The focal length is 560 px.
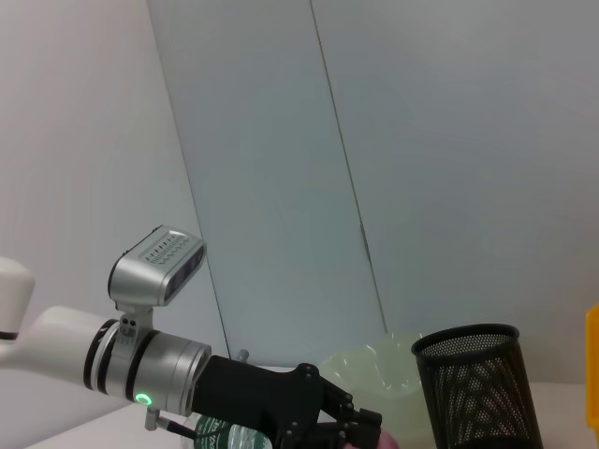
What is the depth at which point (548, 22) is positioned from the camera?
21.19 inches

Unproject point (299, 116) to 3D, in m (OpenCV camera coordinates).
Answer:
(-0.008, -0.156, 0.807)

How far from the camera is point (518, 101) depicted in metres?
0.57

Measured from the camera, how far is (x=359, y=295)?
2.554 feet

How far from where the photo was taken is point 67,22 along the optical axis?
3.107 feet

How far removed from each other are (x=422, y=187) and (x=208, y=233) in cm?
48.2

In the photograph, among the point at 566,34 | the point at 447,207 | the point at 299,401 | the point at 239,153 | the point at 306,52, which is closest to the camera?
the point at 299,401

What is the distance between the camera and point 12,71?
0.88m

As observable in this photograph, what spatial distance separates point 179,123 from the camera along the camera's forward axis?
1040 mm

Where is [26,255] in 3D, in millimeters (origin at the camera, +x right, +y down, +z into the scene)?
(-420, 45, 861)

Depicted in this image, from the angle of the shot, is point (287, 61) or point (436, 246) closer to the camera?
point (436, 246)

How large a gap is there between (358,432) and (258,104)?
57.6 centimetres

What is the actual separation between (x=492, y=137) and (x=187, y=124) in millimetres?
595

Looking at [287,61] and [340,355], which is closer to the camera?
[340,355]

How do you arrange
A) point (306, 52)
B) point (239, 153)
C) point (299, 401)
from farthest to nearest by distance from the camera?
point (239, 153) → point (306, 52) → point (299, 401)

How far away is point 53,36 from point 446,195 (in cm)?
69.1

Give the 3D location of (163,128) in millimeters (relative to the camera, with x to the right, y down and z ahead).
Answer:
(-258, -176, 1032)

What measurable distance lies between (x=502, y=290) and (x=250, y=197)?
0.44m

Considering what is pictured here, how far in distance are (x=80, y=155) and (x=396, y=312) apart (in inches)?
22.46

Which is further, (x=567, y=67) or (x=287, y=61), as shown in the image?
(x=287, y=61)

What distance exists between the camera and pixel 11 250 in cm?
84.9

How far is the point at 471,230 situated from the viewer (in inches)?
25.09

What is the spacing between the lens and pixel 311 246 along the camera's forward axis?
83.6 centimetres
